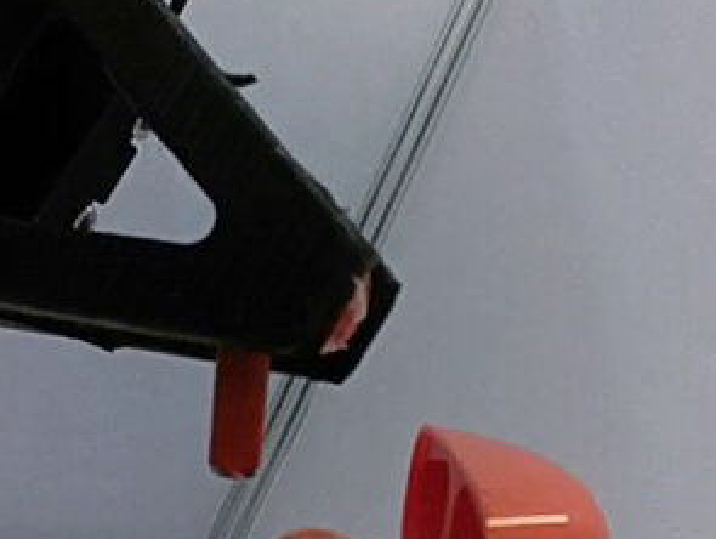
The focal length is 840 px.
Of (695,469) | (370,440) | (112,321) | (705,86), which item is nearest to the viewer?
(112,321)

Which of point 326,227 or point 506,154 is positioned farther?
point 506,154

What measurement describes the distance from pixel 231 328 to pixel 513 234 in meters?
0.821

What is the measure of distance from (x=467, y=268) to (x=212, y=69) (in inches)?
32.71

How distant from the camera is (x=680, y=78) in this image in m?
0.817

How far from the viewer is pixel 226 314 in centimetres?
9.1

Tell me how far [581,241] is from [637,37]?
247 millimetres

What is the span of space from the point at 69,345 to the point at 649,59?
67.6cm

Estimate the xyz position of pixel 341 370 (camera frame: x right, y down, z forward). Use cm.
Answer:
(-0.2, 1.3, 10.7)

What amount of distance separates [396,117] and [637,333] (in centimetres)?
42.4

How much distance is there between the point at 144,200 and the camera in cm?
80.1

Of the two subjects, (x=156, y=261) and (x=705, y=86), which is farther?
(x=705, y=86)

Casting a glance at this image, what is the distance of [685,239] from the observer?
2.471 feet

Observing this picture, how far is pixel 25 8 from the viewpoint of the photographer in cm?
10.2

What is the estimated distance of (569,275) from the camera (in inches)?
32.55

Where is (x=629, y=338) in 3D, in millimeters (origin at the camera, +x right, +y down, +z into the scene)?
(256, 63, 757)

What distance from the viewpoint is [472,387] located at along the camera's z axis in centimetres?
85.2

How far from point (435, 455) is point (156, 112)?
0.050 meters

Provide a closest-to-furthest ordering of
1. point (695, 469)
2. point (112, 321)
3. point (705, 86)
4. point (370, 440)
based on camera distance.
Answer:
point (112, 321) < point (695, 469) < point (705, 86) < point (370, 440)

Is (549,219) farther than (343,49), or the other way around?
(343,49)

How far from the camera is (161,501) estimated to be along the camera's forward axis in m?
0.907

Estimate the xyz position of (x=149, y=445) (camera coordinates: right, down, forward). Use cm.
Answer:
(-22.8, 19.2, 88.1)

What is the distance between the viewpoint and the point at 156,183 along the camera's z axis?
804 millimetres
